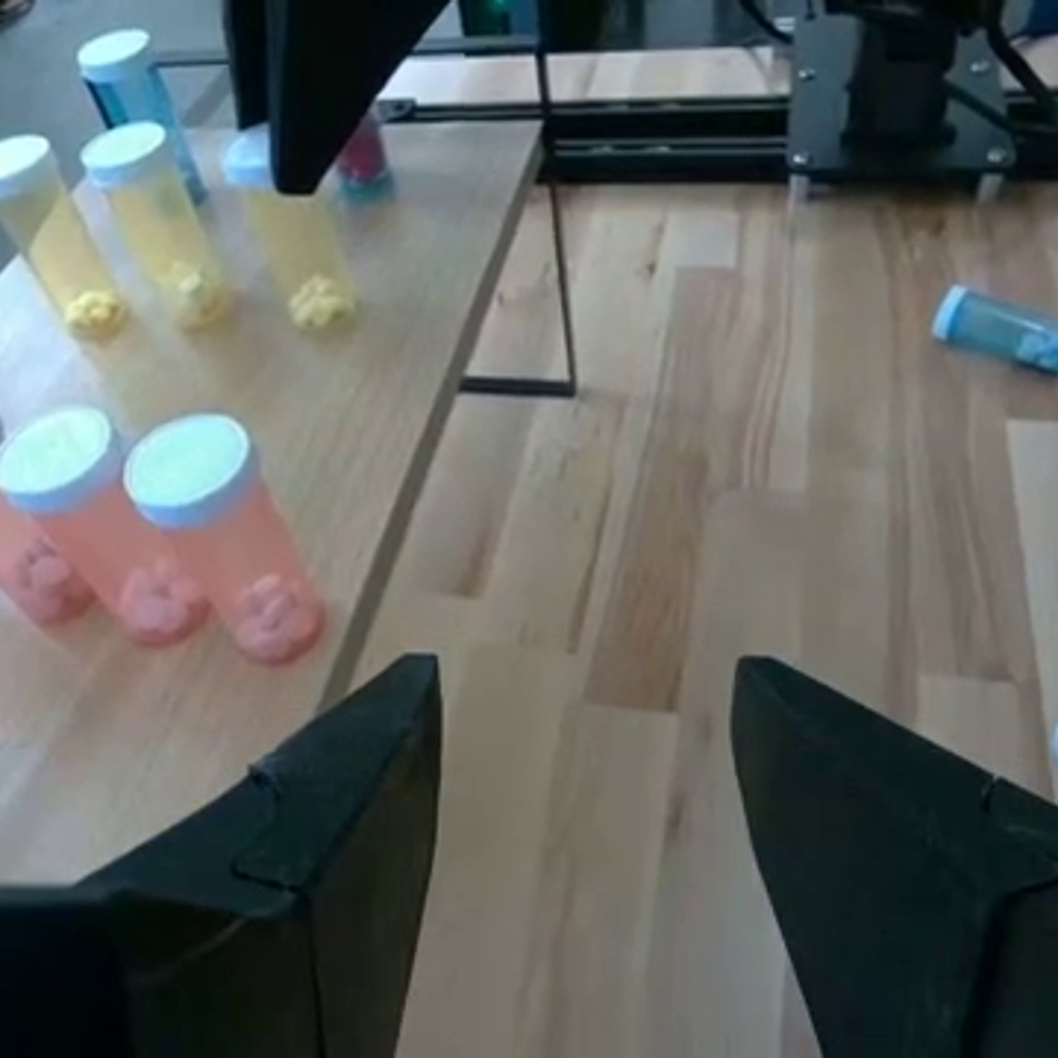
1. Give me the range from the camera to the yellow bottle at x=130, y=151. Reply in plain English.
The estimated depth of the yellow bottle at x=130, y=151 from the camera is 28.3 cm.
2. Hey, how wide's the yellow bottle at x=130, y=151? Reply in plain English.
The yellow bottle at x=130, y=151 has a width of 2.3 cm.
